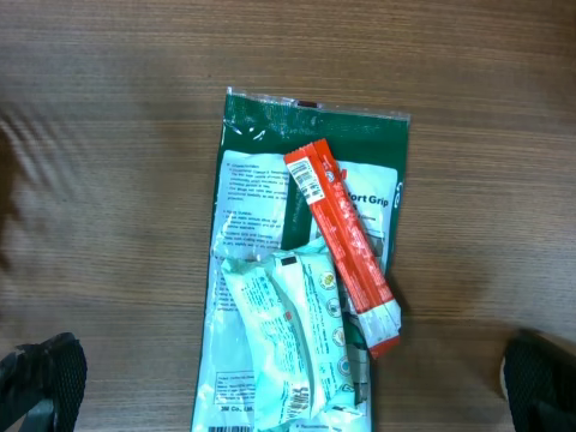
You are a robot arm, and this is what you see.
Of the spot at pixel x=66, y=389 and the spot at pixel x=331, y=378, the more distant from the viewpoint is the spot at pixel x=331, y=378.
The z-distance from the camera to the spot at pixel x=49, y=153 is 29.6 cm.
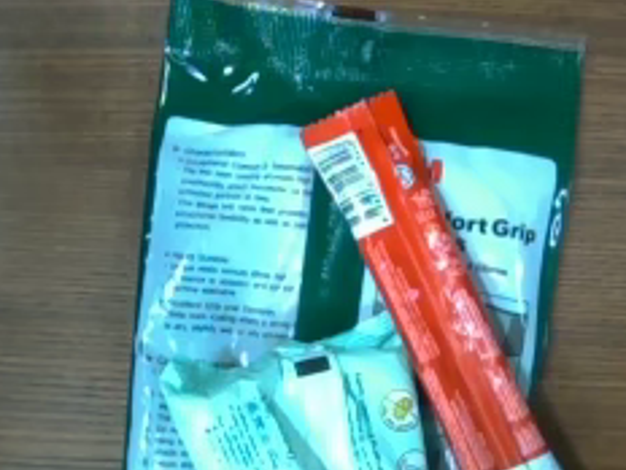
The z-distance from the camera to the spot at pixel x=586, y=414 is 29.7 cm.
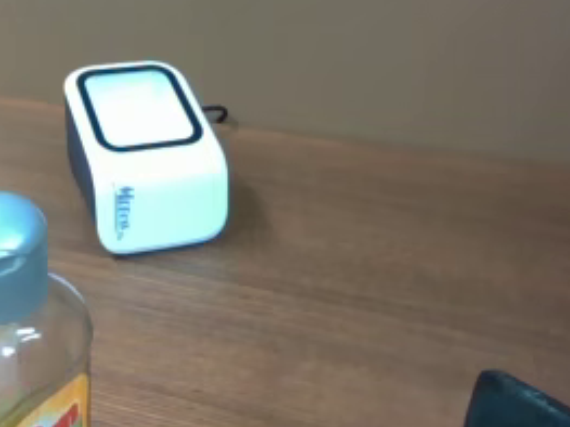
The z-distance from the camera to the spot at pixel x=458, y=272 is 48.2 cm.
